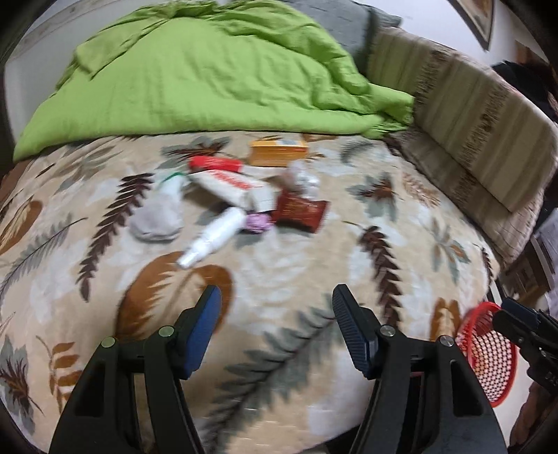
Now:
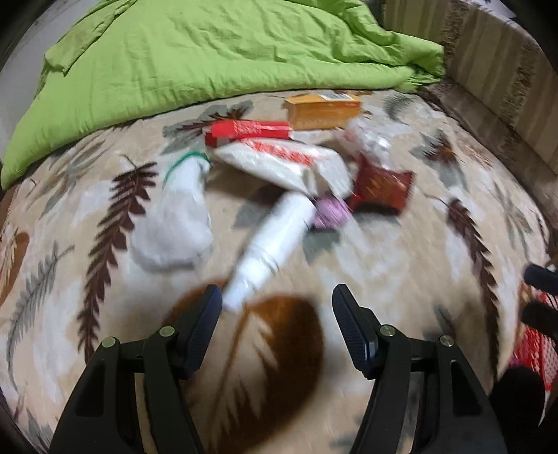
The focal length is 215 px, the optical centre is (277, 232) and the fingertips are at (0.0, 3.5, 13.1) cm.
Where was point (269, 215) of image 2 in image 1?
[217, 219]
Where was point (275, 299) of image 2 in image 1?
[210, 266]
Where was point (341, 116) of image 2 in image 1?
[290, 158]
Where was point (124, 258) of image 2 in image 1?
[122, 230]
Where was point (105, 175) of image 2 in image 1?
[114, 175]
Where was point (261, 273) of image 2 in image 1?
[205, 250]
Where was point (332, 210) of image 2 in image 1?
[258, 221]
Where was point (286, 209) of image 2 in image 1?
[227, 216]
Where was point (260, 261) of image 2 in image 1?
[205, 242]
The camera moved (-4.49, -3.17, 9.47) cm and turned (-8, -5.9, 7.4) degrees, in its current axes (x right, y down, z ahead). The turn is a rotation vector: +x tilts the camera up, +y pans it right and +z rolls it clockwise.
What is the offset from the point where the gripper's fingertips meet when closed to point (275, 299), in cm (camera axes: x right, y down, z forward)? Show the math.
Match in image 1: (210, 266)
Lens distortion: small
Without the rotation = (210, 266) rotated by (8, 5.9, -7.4) degrees = (237, 242)
Disparity in y = 242 - 299 = -57 px
Pixels from centre = 242 - 232 = 10 px
Depth = (focal length * move down - pixels from centre * move ahead) / disparity = (215 * (-3.17) - 10 * 9.47) / (-57) = (-681.55 - 94.7) / (-57) = -776.25 / (-57) = 13.6 cm
Right of the camera ≈ -0.1 cm
Down from the camera ≈ 4.4 cm
From the fingertips = (right, down, depth) - fingertips = (-0.1, 4.4, 13.6) - (0.0, 3.5, 13.1) = (-0.1, 0.9, 0.5) cm
If I closed now, would that point be between the fingertips? maybe
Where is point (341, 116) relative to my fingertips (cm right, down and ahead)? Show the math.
Match in image 1: (290, 158)
Lens distortion: too large to triangulate
Depth ≈ 24.3 cm
Right of the camera ≈ 8.4 cm
Down from the camera ≈ -15.2 cm
From the fingertips = (right, down, depth) - fingertips = (8.4, -15.2, 24.3) - (0.0, 3.5, 13.1) = (8.4, -18.7, 11.2) cm
If I closed now, would that point be between the fingertips? no
